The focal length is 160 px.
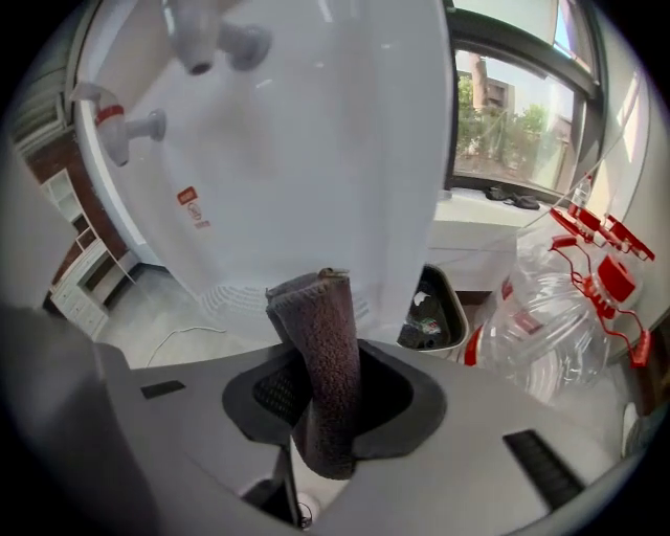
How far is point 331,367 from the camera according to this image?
0.075 m

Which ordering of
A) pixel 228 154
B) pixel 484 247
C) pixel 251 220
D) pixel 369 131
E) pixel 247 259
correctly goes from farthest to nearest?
pixel 484 247, pixel 247 259, pixel 251 220, pixel 228 154, pixel 369 131

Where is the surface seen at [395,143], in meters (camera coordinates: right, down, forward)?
(0.027, -0.056, 0.061)

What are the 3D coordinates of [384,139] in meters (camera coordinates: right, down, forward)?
(0.023, -0.058, 0.061)

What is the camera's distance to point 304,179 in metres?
0.092

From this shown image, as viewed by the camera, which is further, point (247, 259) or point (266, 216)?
point (247, 259)

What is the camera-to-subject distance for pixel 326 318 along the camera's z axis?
0.230ft

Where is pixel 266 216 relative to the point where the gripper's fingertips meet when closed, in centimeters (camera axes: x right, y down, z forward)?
(-4.8, -9.1, 0.9)

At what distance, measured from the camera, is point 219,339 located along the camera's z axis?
2.030 feet

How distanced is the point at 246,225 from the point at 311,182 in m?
0.072

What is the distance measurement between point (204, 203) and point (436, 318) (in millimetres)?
543

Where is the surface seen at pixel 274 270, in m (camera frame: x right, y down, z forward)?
(-0.063, 0.006, 0.157)

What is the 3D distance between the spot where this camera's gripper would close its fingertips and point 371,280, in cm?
5.8

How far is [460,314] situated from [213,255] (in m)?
0.513

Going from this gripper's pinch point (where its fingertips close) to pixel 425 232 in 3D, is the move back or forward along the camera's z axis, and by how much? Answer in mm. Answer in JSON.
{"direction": "back", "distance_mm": 22}

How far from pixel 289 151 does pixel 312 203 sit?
0.036 m

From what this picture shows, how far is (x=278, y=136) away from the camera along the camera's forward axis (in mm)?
75

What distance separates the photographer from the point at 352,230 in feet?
0.352

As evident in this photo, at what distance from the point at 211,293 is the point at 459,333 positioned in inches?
20.06

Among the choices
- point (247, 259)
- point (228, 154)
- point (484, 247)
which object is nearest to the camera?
point (228, 154)

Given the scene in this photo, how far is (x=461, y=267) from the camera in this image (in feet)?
1.437

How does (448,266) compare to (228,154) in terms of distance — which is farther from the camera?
(448,266)

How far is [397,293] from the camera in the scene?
125 millimetres

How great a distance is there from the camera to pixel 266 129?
7.3 cm

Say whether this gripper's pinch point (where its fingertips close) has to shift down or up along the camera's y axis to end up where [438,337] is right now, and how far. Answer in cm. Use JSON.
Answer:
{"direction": "down", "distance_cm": 14.2}

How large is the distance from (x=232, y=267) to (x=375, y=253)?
0.520 feet

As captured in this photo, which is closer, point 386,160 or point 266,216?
point 386,160
